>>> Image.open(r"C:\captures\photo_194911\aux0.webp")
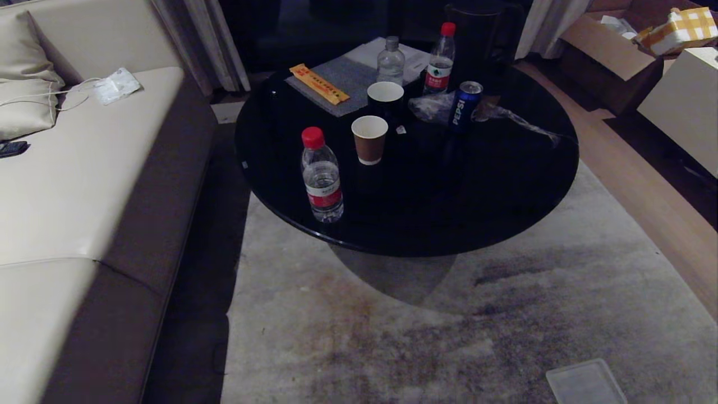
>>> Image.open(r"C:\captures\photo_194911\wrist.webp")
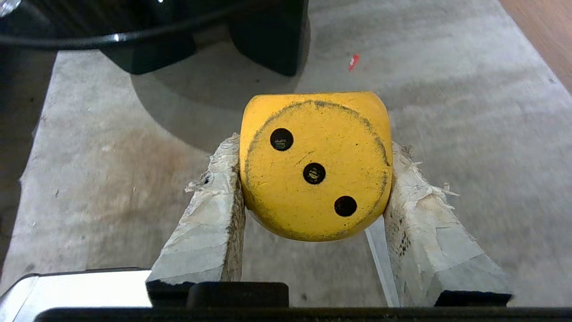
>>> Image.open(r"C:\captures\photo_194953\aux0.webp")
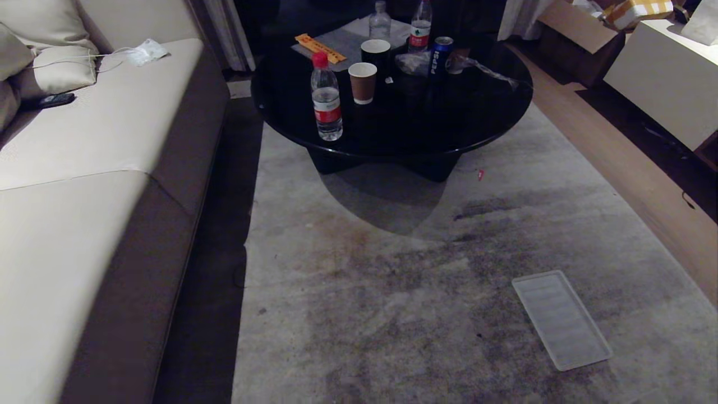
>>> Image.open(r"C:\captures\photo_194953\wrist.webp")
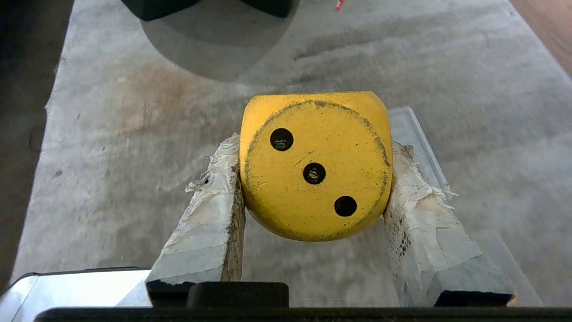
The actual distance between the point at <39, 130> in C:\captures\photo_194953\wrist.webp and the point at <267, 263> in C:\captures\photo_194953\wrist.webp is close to 81 centimeters.
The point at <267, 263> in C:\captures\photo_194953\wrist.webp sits 64 centimeters from the camera.
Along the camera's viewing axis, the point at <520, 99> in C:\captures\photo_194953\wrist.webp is 75 centimeters out.
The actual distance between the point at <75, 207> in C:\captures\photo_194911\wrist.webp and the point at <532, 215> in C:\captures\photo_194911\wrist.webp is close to 111 centimeters.
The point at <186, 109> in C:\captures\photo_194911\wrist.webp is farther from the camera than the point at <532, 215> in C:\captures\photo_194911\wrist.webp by 21 centimeters.
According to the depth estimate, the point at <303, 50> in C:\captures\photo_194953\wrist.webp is 89 centimeters from the camera.
